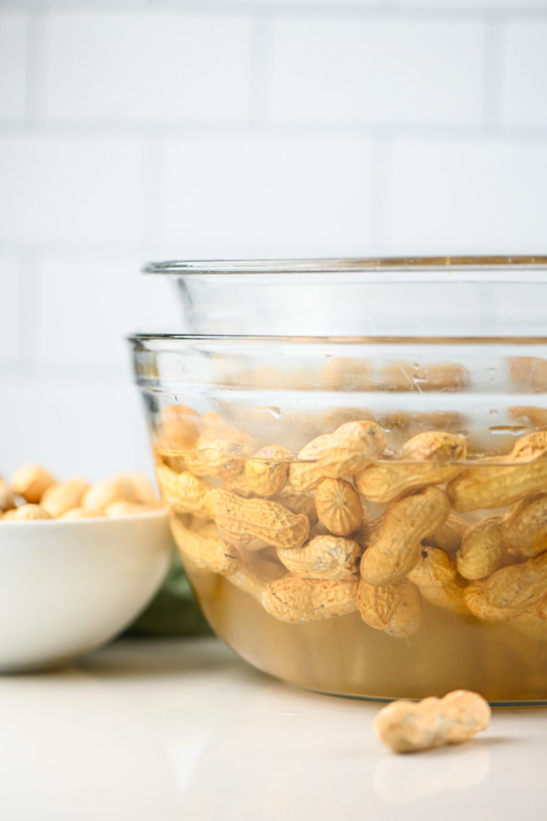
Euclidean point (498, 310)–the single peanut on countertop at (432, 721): 5.9 inches
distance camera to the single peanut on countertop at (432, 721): 17.4 inches
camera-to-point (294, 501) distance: 18.7 inches
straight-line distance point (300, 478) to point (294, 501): 0.4 inches
